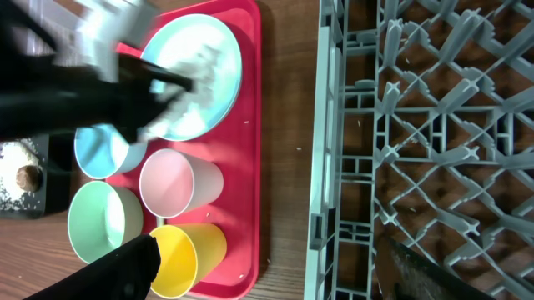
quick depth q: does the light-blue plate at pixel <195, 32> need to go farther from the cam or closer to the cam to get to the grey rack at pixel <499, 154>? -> Closer.
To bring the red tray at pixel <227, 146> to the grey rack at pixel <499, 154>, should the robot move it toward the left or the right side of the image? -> Right.
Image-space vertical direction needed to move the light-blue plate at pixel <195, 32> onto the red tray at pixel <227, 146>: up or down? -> Down.
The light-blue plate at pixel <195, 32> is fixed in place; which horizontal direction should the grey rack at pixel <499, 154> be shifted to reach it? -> Left.
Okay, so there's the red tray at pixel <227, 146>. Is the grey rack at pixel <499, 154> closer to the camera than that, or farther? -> Closer.
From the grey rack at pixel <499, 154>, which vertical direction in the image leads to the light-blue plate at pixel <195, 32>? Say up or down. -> Up.
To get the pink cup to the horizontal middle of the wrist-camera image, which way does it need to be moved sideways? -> Right.
